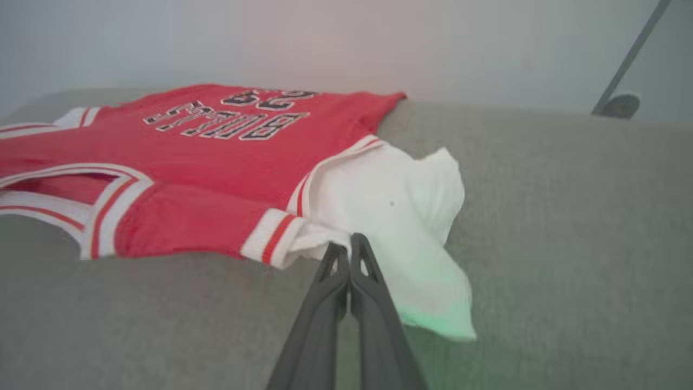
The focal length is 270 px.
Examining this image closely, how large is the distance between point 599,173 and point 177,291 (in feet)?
1.089

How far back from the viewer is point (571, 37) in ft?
0.963

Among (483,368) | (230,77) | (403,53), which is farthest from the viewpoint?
(230,77)

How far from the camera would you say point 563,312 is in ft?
0.492

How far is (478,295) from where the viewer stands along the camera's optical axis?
159 mm

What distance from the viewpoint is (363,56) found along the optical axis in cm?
38.2

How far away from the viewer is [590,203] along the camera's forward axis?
0.196 meters

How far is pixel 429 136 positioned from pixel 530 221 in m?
0.118

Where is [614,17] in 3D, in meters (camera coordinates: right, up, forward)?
(0.288, 0.193, 0.270)

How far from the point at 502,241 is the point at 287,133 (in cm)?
21.3

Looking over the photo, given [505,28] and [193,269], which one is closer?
[193,269]

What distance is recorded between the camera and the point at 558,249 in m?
0.174

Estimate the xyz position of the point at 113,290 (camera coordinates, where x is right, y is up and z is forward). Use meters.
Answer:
(-0.159, -0.065, 0.181)

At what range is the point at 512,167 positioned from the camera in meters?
0.225

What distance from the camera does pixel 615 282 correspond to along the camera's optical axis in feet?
0.520

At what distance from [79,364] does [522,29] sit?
0.491 meters

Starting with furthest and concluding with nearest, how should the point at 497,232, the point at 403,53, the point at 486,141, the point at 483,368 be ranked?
the point at 403,53, the point at 486,141, the point at 497,232, the point at 483,368

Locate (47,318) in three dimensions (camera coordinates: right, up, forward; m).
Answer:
(-0.204, -0.083, 0.174)

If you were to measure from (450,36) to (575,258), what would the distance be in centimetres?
28.8

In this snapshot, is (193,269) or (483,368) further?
(193,269)

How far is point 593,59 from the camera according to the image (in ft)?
1.003

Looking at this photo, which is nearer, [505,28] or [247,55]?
[505,28]
